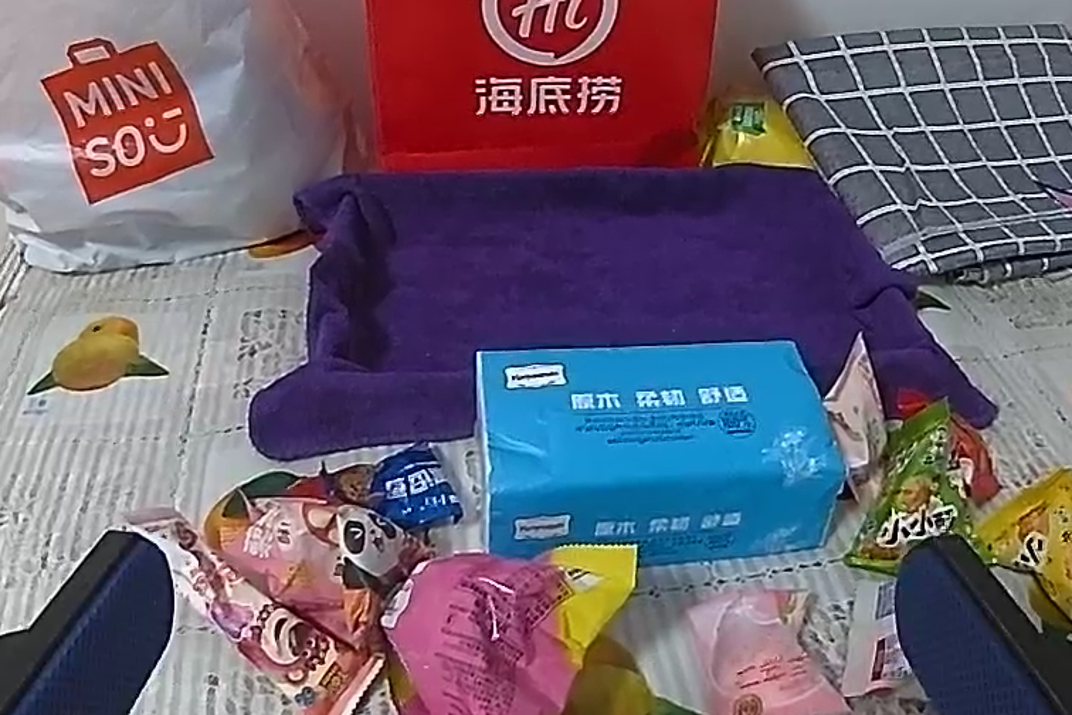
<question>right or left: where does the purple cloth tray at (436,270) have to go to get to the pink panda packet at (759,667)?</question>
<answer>right</answer>
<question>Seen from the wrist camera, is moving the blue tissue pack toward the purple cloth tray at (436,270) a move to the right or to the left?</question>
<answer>left</answer>
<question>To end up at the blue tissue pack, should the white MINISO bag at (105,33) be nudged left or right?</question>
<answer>right</answer>
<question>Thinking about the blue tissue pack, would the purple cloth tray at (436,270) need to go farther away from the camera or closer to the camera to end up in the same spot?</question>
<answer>closer</answer>
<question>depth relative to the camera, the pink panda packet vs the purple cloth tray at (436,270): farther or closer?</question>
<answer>closer</answer>
